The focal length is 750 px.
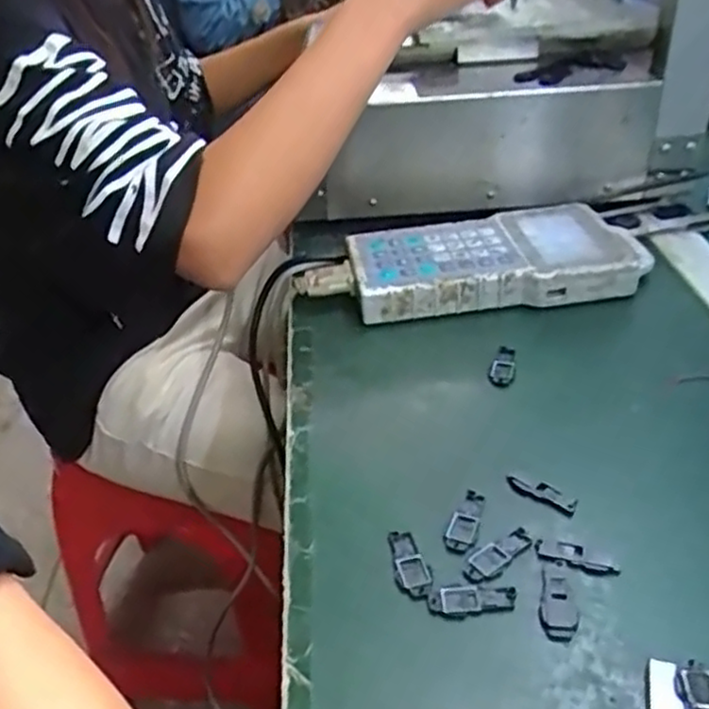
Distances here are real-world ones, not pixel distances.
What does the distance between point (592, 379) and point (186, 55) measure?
2.400 ft

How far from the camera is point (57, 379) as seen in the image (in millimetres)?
753

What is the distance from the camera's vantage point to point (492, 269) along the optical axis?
1.744 ft

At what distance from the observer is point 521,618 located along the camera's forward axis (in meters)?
0.34

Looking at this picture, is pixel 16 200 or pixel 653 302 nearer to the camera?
pixel 653 302

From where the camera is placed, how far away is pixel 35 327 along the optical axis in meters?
0.72

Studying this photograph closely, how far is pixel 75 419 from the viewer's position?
77.7cm

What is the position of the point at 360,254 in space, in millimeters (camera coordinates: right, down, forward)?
(4, -75, 558)

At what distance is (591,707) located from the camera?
1.000ft

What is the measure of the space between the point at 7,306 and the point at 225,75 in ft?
2.63

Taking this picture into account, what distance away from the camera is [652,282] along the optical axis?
555 millimetres

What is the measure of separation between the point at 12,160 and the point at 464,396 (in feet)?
1.32

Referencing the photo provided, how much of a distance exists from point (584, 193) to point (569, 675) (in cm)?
43.6

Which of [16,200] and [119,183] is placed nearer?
[119,183]

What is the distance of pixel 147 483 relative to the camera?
2.487ft

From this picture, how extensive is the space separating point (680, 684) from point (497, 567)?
0.09m

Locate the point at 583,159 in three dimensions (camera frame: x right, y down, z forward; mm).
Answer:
(188, -160, 612)

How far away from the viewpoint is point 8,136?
1.787ft

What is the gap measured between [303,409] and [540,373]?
160 millimetres

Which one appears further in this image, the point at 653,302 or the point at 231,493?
the point at 231,493

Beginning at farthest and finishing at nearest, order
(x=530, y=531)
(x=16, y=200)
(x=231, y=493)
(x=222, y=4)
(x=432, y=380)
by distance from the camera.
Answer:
(x=222, y=4)
(x=231, y=493)
(x=16, y=200)
(x=432, y=380)
(x=530, y=531)

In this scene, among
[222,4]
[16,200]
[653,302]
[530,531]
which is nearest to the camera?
[530,531]

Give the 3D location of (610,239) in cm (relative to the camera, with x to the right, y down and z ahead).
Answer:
(19.2, -8.7, 56.2)
